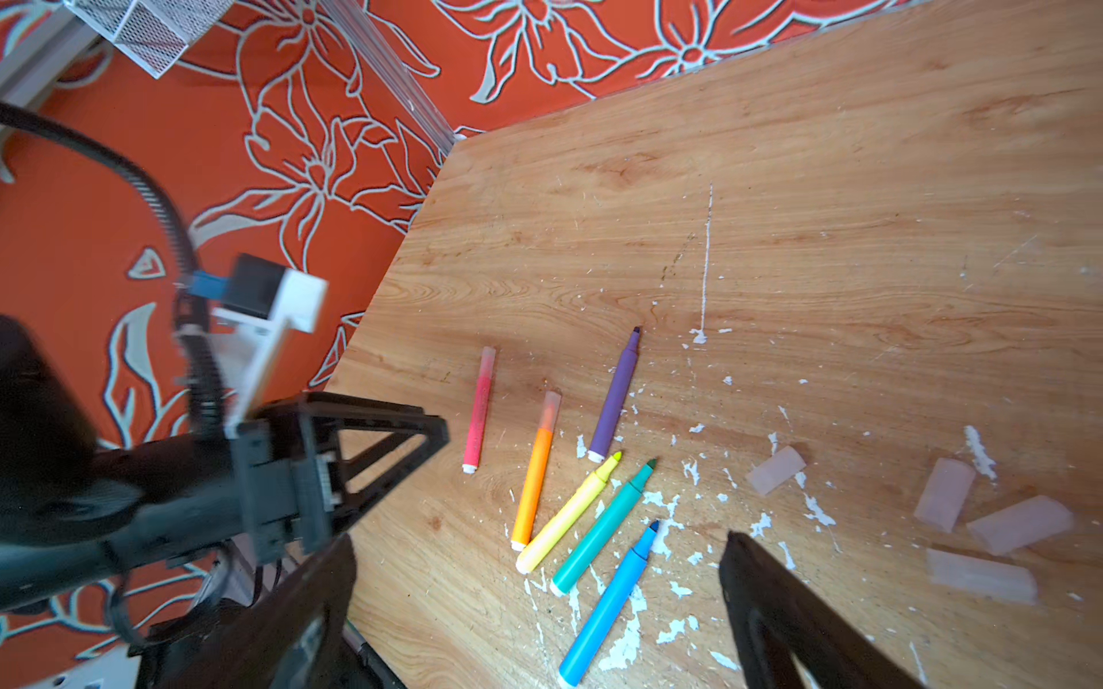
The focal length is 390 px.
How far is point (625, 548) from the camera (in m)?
0.297
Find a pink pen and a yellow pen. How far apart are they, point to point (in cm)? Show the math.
Pink pen: at (477, 429), depth: about 41.5 cm
Yellow pen: at (542, 544), depth: about 32.2 cm
Difference in the image plane: about 9.7 cm
Depth difference = 41.5 - 32.2 = 9.3 cm
Straight-line distance = sqrt(difference in the image plane^2 + depth difference^2) = sqrt(9.7^2 + 9.3^2) = 13.4 cm
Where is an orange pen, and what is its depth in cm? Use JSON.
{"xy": [537, 465], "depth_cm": 35.9}
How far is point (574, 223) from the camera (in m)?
0.500
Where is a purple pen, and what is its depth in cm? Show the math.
Pixel: (614, 400)
Edge pixels: (593, 462), (640, 328)
Apparent size = sqrt((640 - 593)^2 + (462 - 328)^2) = 142 px
True size: about 12.4 cm
Distance from the camera = focal length * true size / apparent size = 390 * 12.4 / 142 = 34.1 cm
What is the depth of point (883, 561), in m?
0.224
